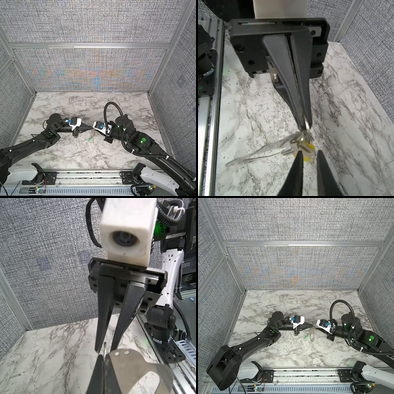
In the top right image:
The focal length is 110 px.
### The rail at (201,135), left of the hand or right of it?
left

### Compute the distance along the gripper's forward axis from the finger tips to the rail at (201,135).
about 15.4 centimeters

